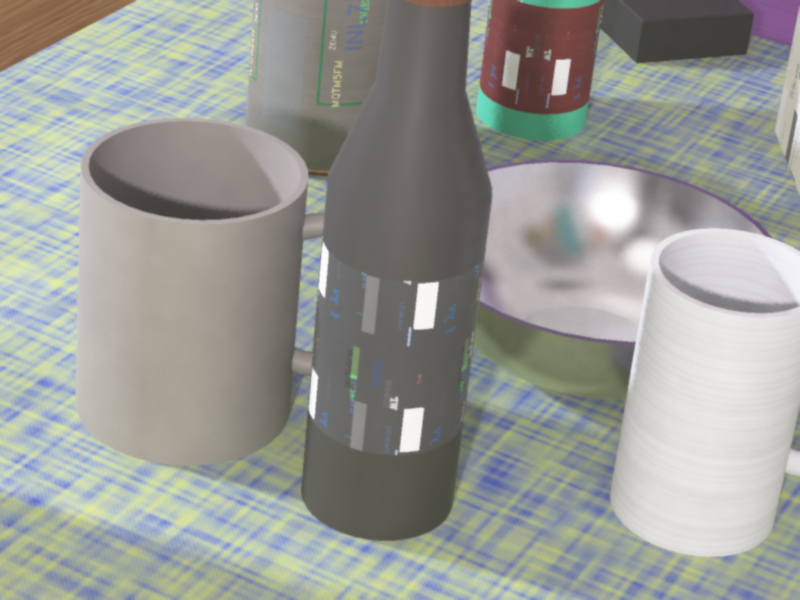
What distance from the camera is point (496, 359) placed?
0.920m

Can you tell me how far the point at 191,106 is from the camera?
3.767ft

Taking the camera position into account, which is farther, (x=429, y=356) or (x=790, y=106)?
(x=790, y=106)

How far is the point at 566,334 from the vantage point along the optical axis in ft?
2.898

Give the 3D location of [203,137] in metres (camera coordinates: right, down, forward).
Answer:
(-0.079, -0.066, 0.895)

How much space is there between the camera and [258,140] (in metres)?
0.888

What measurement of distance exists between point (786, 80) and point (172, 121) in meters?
0.408

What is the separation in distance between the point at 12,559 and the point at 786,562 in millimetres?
295

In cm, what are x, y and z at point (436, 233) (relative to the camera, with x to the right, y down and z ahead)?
(1.3, -2.3, 77.8)

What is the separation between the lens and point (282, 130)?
3.554ft

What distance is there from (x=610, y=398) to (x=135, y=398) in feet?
0.664

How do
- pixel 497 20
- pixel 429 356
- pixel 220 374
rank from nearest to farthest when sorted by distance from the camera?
pixel 429 356, pixel 220 374, pixel 497 20

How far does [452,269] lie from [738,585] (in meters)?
0.170

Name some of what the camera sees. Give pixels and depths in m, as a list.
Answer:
- mug (189, 289): 0.833 m

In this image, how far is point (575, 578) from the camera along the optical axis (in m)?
0.836

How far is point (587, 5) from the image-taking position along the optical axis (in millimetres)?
1120

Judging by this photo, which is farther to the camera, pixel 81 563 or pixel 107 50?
pixel 107 50

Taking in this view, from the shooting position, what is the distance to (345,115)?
1.076 m
